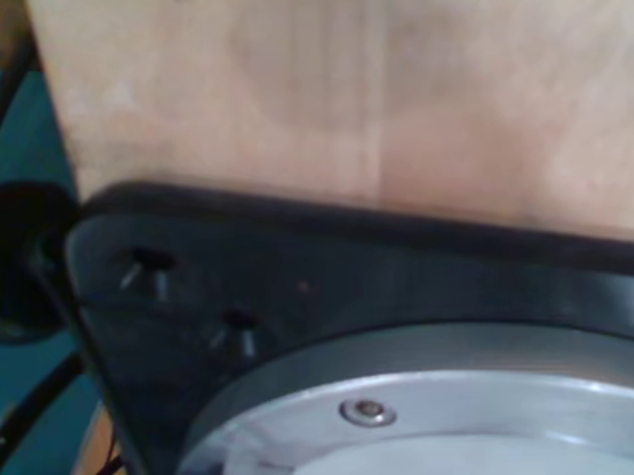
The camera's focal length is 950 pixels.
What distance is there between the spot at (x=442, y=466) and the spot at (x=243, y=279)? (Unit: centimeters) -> approx. 3.9 centimeters
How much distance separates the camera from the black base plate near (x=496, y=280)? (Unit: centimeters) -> approx. 12.9 centimeters
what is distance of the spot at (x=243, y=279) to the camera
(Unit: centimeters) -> approx. 13.7 centimeters
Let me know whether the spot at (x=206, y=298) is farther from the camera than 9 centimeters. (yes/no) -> yes
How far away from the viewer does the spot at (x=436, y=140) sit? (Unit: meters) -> approx. 0.121 meters
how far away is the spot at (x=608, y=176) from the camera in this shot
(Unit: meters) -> approx. 0.120 meters
